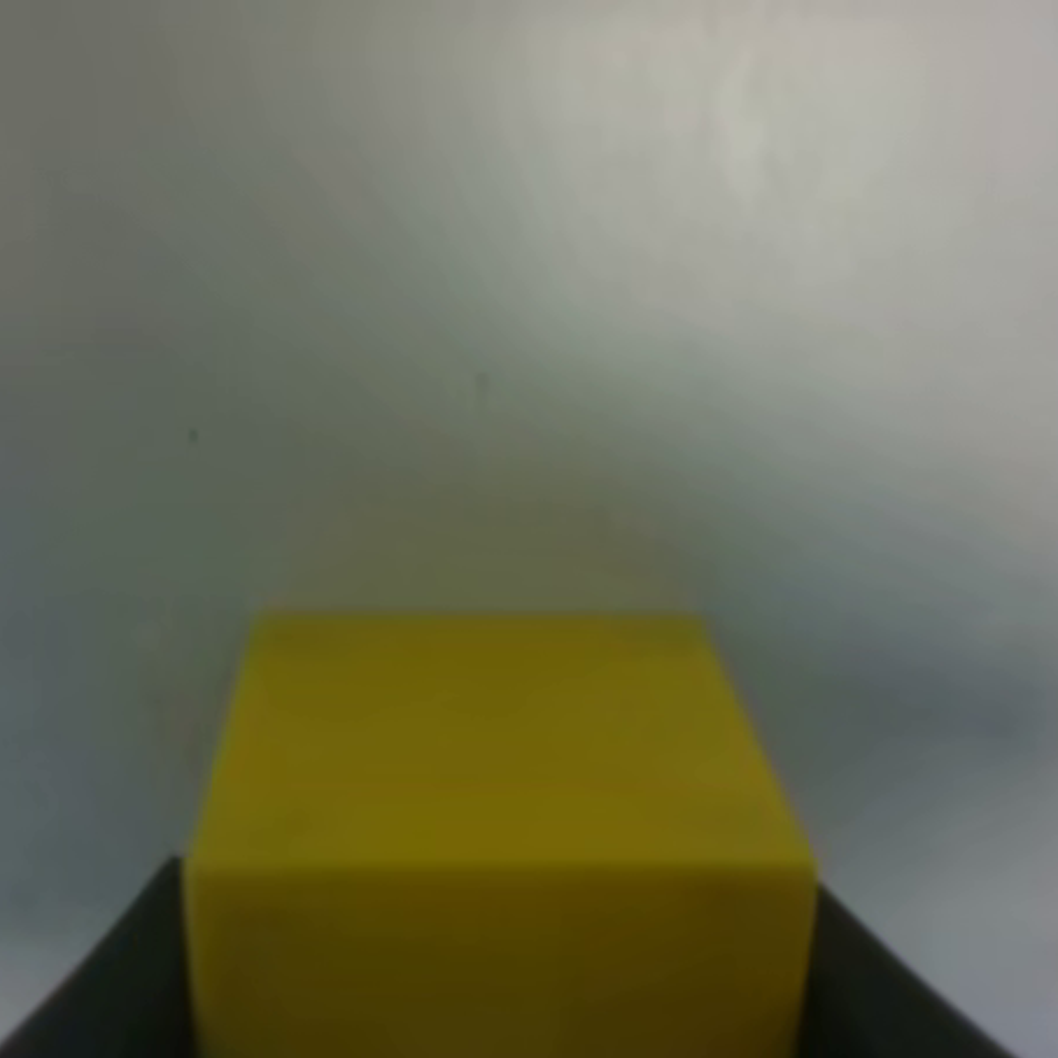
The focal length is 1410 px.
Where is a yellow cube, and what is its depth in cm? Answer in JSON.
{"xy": [499, 863], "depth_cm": 9.8}
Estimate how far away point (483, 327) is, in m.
0.119
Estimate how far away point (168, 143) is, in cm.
11.2
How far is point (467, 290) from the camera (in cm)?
11.7
